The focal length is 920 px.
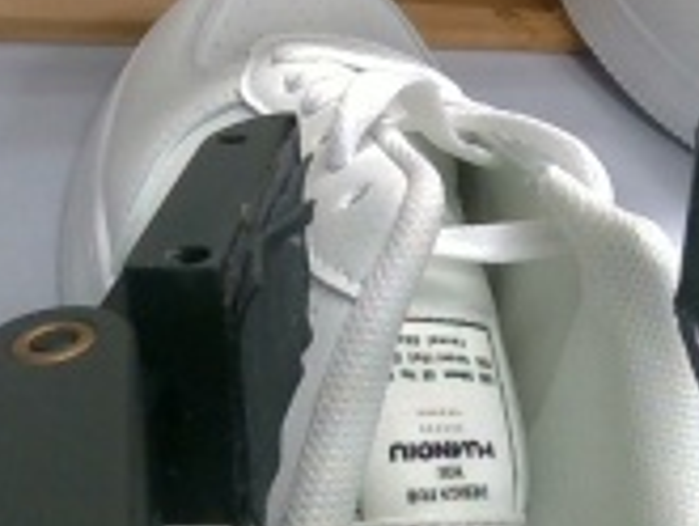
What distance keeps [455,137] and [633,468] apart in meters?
0.075

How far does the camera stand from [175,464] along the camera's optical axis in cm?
8.6

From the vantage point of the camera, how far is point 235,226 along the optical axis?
0.279 ft

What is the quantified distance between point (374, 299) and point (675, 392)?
58mm

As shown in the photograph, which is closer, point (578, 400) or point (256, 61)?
point (578, 400)

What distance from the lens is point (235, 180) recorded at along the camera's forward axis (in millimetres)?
94

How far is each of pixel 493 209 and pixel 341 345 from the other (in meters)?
0.082

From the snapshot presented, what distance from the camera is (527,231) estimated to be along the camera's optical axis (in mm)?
184

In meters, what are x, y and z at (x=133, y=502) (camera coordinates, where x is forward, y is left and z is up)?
(0.062, 0.014, -0.015)

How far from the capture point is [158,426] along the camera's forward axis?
8.4 centimetres

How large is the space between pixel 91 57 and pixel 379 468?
185mm

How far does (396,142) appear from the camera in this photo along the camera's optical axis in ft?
0.509

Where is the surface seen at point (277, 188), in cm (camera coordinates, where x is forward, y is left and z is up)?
(9.7, 0.7, 0.8)

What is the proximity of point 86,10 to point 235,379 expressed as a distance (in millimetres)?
245

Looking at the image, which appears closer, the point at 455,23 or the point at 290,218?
the point at 290,218

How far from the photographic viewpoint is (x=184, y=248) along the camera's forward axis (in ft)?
0.269

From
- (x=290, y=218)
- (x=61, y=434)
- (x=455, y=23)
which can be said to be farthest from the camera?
(x=455, y=23)

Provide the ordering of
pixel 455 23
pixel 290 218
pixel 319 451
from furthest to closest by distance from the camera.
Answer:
pixel 455 23
pixel 319 451
pixel 290 218

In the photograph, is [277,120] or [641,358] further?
[641,358]

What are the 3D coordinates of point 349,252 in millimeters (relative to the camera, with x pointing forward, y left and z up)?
(136, 0, 2)

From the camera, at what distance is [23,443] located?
0.067m

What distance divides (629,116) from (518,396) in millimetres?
256

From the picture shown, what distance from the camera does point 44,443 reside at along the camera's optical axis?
0.218 feet
